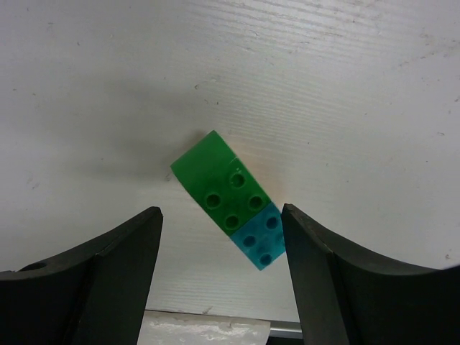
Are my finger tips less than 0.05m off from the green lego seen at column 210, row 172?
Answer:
Yes
